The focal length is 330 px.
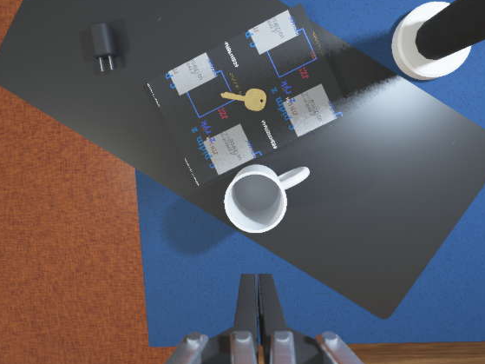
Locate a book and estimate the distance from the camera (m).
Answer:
(239, 68), 0.419 m

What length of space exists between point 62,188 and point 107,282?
40.7 cm

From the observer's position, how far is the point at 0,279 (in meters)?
1.328

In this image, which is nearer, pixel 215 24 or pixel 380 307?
pixel 215 24

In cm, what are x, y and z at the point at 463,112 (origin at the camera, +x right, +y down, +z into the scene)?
(28.9, -9.1, 42.1)

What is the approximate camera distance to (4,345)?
136.4 cm

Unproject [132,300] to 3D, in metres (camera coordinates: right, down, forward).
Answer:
(-0.437, 0.468, 1.309)

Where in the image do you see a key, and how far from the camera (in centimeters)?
(249,98), 42.0 centimeters

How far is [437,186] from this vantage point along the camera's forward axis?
0.434 metres

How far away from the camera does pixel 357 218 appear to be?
1.459 ft

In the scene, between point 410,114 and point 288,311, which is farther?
point 288,311

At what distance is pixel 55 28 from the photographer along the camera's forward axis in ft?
1.425

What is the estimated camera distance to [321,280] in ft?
1.504

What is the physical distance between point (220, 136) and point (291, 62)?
0.134 meters

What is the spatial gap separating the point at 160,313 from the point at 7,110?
1179mm

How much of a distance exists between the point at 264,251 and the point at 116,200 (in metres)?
0.955

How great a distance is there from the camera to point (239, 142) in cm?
43.1

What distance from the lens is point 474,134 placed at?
423 millimetres

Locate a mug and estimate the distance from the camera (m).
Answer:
[260,197], 0.444 m
